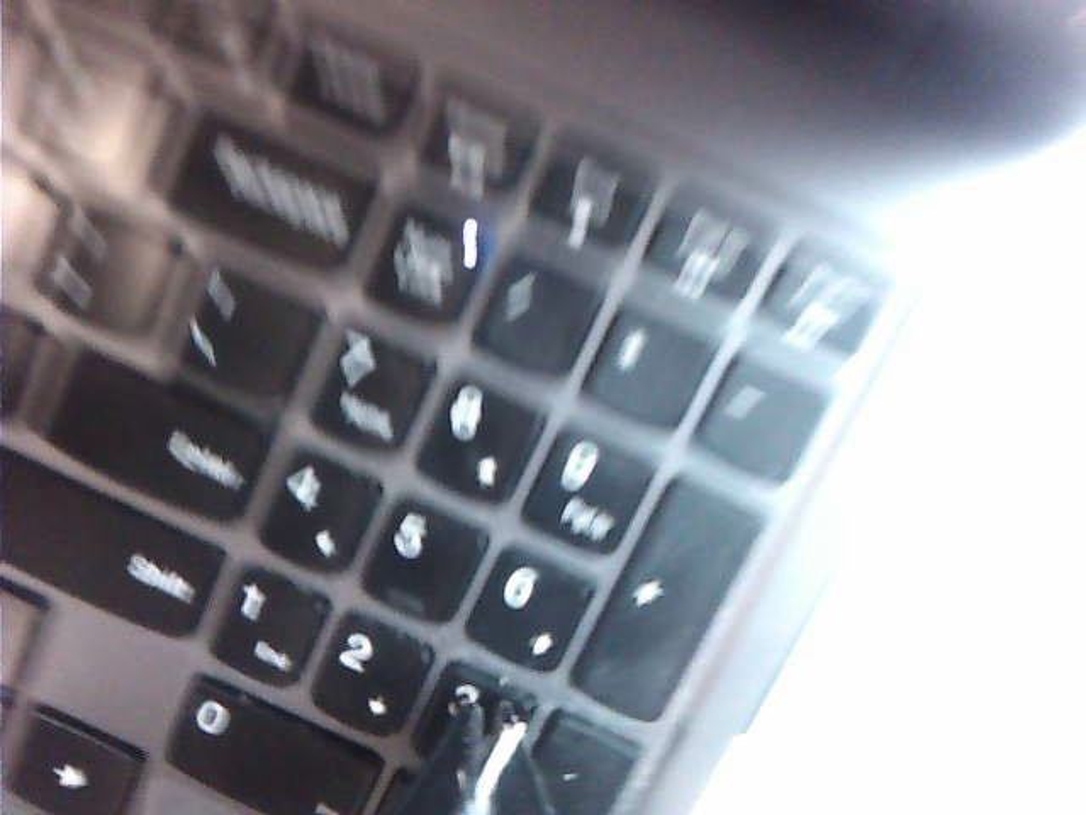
width (the keypad at pixel (x=326, y=501)): 1.2 cm
range to the keypad at pixel (x=326, y=501): 10.1 cm
